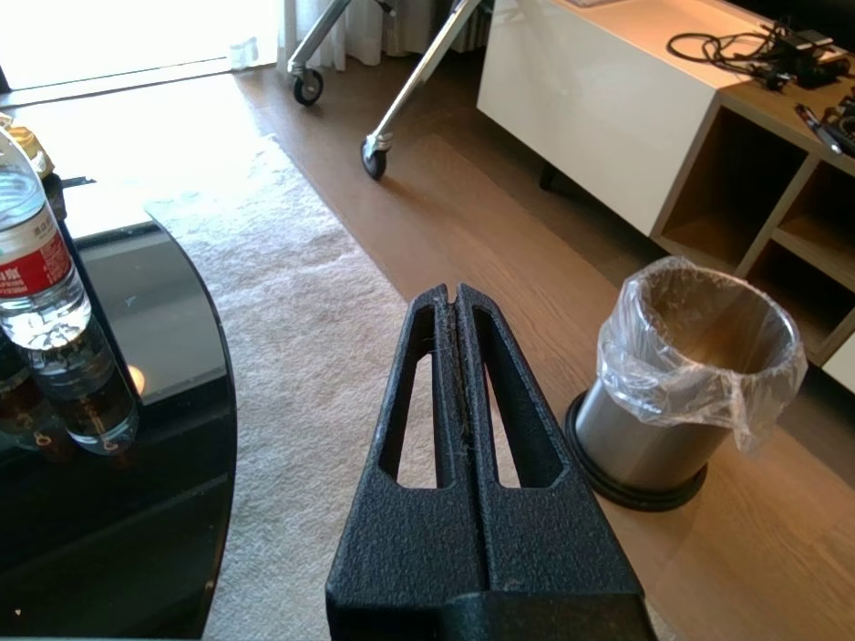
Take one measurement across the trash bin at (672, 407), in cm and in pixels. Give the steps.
Real size ≈ 36.6 cm
Edges: (623, 504), (740, 279)
Apparent size = √((740 − 623)² + (504 − 279)²) = 254 px
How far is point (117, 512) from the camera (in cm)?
38.5
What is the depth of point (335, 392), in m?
1.018
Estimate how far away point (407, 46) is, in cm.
198.3
